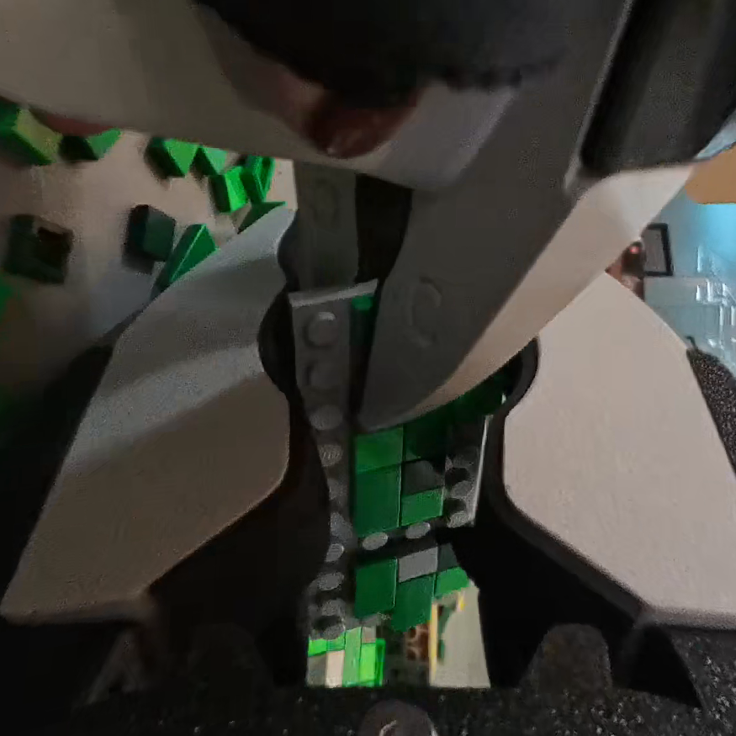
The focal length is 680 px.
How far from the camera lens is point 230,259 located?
0.110m

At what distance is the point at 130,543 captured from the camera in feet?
0.234

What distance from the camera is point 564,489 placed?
74mm

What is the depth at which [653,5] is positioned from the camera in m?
0.045

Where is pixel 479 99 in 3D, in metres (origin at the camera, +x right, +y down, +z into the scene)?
(0.010, -0.024, 0.056)

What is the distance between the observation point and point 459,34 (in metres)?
0.034

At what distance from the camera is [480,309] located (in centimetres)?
7.2

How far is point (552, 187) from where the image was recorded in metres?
0.058

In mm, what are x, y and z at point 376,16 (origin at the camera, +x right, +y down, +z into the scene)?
(1, -19, 33)

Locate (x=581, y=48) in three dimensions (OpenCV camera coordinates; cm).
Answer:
(1.7, -2.6, 5.0)

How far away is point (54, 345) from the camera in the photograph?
100mm

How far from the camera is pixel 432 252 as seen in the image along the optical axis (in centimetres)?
7.4
